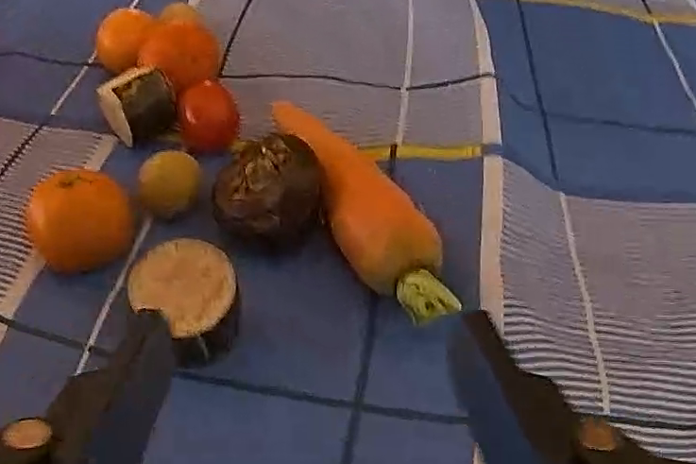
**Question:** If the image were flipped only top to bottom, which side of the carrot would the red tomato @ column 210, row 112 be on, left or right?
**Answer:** left

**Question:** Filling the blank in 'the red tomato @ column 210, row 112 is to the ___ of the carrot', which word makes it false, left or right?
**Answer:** right

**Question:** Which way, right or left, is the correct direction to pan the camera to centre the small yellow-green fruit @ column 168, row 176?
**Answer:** left

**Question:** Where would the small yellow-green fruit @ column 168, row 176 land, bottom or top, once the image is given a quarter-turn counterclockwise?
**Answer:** bottom

